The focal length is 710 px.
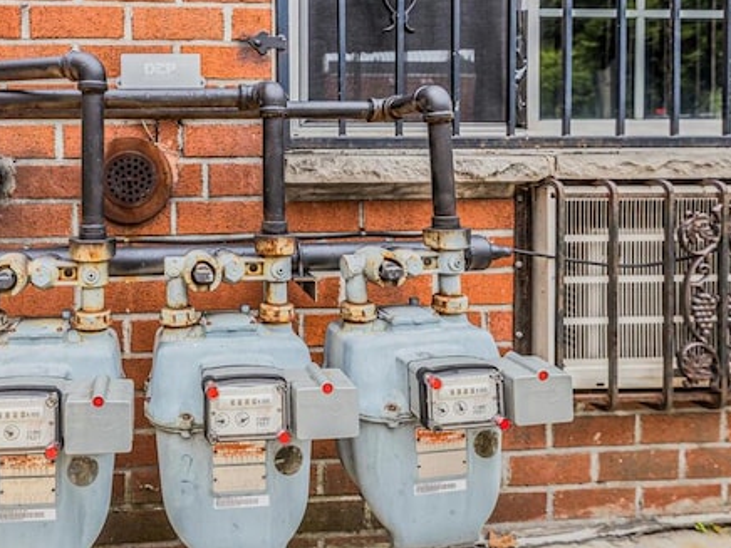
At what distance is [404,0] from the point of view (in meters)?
1.87

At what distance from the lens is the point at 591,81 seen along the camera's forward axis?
6.90ft

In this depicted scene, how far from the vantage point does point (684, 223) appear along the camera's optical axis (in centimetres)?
190

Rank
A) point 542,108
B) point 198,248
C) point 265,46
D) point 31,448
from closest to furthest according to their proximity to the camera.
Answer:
point 31,448, point 198,248, point 265,46, point 542,108

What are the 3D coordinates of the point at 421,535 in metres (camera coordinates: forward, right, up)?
(1.34, 0.10, -0.48)

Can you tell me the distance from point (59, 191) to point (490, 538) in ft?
4.61

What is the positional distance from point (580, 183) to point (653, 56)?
0.53 m

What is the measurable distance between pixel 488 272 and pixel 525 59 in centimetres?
60

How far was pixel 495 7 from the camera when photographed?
1.98m

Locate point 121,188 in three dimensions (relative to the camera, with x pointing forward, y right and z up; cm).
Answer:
(164, -58, 20)

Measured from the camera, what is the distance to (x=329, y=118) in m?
1.62

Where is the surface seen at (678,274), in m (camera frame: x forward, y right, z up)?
(1.94, 0.82, 0.00)

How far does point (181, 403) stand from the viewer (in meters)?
1.24

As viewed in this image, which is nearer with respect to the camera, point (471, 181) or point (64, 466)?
point (64, 466)

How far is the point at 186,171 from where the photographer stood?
5.57 feet

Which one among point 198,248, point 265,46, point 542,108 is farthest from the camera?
point 542,108

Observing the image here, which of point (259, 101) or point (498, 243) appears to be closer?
point (259, 101)

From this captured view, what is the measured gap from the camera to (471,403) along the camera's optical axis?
1.25 metres

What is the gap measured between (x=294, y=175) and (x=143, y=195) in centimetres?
36

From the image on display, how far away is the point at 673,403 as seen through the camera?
1.93 m

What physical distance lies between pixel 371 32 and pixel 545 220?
688mm

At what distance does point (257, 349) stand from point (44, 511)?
453 mm

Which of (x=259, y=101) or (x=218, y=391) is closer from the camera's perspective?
(x=218, y=391)
